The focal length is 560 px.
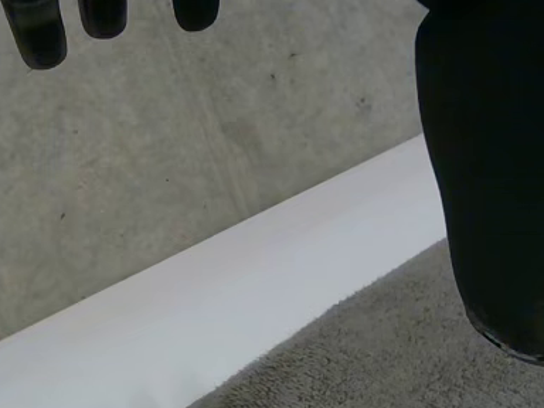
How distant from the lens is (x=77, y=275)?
2.064 feet

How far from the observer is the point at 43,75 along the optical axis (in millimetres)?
601

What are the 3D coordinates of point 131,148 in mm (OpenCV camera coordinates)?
(-166, -66, 648)

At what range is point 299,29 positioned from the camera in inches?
28.76

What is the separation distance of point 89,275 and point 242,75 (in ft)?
1.01

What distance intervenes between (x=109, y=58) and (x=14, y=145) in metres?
0.14

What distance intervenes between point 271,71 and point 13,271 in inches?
15.59

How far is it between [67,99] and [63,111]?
0.01 meters

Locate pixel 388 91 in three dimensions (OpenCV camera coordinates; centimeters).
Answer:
(15.8, -15.4, 79.5)

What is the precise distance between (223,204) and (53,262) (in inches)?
8.60

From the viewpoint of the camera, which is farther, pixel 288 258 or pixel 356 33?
pixel 356 33

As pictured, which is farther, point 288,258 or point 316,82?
point 316,82

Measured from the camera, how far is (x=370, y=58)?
779 millimetres

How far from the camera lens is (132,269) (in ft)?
2.15

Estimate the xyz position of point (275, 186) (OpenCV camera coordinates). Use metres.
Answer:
(0.003, -0.022, 0.732)

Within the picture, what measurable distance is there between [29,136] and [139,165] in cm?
12.8

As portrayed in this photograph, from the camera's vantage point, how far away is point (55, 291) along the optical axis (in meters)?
0.62

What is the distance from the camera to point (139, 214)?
65.7 centimetres

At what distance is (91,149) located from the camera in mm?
629

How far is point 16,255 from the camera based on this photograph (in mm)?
600
